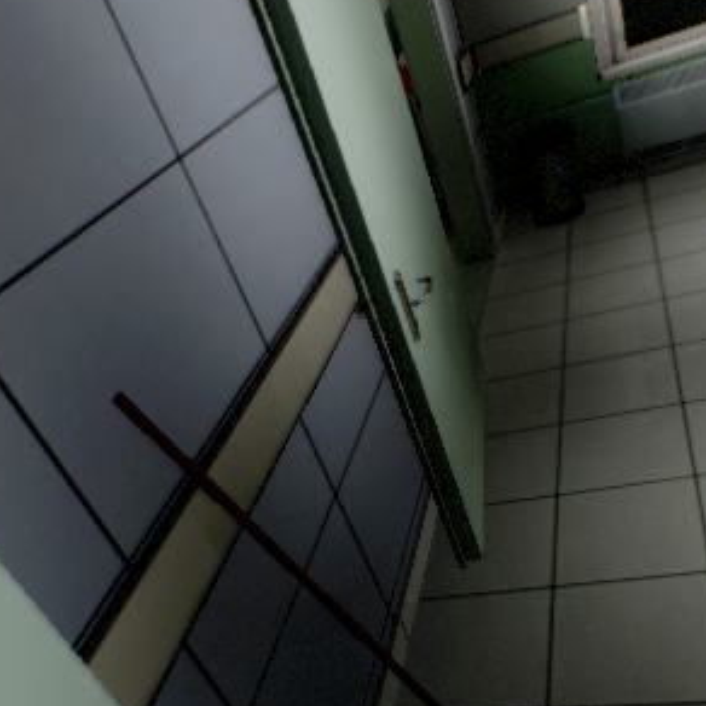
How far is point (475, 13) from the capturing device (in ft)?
18.2

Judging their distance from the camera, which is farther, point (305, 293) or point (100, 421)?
point (305, 293)

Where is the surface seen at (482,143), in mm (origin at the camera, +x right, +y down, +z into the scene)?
(918, -1390, 5756)

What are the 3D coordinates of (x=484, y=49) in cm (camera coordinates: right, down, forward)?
(89, -192, 556)

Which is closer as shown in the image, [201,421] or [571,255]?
[201,421]

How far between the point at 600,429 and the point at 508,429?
42cm

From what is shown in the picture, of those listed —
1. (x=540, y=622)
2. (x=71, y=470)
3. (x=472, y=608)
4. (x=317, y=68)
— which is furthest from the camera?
(x=472, y=608)

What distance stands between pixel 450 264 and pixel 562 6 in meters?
2.65

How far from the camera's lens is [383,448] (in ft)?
8.85

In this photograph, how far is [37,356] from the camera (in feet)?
4.30

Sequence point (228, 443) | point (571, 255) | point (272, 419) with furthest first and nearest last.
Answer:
point (571, 255) → point (272, 419) → point (228, 443)

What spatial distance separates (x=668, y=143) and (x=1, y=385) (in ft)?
17.0

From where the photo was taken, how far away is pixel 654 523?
2.58 metres

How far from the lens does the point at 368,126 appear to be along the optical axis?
8.40 ft

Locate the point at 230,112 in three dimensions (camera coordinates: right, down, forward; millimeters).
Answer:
(-308, -590, 2177)

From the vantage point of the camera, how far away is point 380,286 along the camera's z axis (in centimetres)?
228

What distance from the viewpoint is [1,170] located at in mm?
1354

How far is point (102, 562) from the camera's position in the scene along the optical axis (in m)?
1.31

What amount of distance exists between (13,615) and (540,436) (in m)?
2.73

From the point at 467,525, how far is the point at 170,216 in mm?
1451

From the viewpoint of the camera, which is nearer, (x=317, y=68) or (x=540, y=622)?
(x=317, y=68)

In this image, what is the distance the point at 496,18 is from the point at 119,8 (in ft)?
13.8

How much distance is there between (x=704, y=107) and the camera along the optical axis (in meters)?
5.30
